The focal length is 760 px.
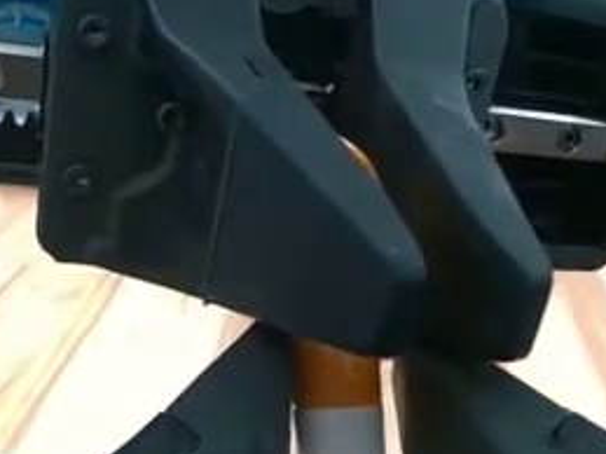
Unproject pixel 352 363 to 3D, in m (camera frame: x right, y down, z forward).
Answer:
(0.006, 0.017, 0.096)

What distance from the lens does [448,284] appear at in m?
0.10

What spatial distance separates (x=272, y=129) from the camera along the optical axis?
10.1cm

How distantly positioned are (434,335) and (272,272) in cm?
2.2

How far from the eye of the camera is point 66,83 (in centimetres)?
11.9

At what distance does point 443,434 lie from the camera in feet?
0.28

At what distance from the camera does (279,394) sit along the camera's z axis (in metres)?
0.08

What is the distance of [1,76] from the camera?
0.430 ft

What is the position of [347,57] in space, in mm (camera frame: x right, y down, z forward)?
(8, -30, 135)

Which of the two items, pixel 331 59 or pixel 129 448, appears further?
pixel 331 59

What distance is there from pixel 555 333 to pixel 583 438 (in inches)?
17.17

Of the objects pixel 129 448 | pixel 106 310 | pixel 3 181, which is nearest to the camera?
pixel 129 448

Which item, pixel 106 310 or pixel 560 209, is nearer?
pixel 560 209

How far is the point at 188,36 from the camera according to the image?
112mm

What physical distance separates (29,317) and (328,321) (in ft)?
1.32

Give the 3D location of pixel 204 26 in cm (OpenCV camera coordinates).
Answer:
(-1.5, -3.0, 11.4)

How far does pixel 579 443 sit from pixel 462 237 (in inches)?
1.36

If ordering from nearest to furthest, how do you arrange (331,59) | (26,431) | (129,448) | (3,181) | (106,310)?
(129,448), (331,59), (26,431), (106,310), (3,181)

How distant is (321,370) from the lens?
0.09 metres

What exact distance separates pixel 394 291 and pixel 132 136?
5.5 centimetres

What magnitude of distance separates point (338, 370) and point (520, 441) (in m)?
0.03

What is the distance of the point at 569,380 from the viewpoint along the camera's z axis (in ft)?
1.43
